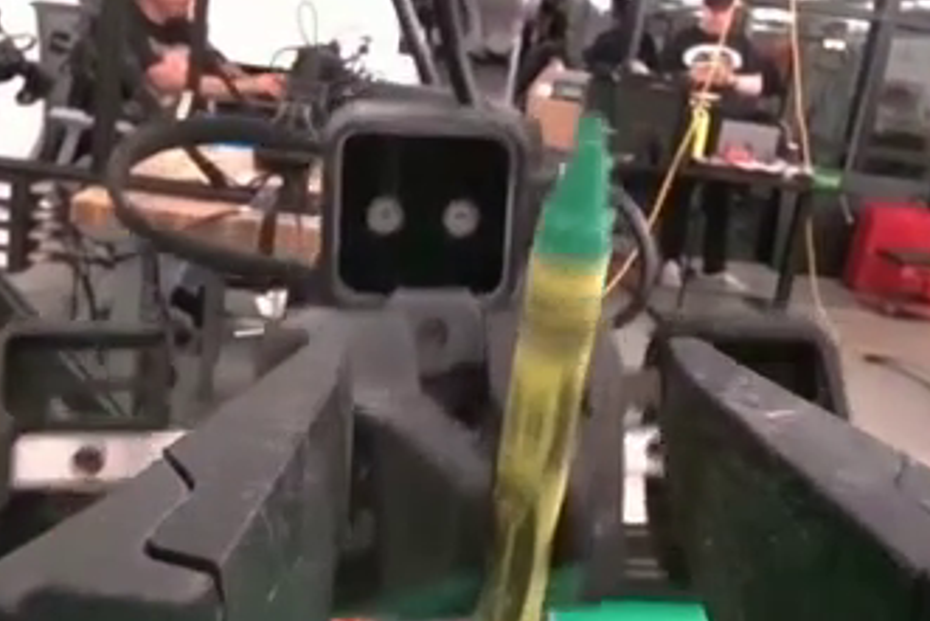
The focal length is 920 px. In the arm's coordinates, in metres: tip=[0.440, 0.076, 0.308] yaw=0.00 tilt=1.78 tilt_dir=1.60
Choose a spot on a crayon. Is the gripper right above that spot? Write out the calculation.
Crayon: pixel (546, 383)
Spot straight below the gripper: (521, 426)
Offset right in the image ≈ 0.001 m
Offset up in the image ≈ -0.005 m (measured in the arm's xy plane; from this camera angle, the point appears above the landing spot)
Image right, in the arm's axes = (cos(yaw), sin(yaw)) = (cos(0.00), sin(0.00)) = (1.000, 0.000)
Image up, in the arm's axes = (-sin(yaw), cos(yaw)) = (0.000, 1.000)
Move = offset right * image right + offset up * image up = 0.001 * (1.000, 0.000) + (-0.005) * (0.000, 1.000) = (0.001, -0.005) m
New position = tip + move = (0.440, 0.076) + (0.001, -0.005) = (0.441, 0.071) m
Length of the move = sqrt(0.001^2 + (-0.005)^2) = 0.005 m
Lined up (within 0.02 m)? 0.005 < 0.02, so yes
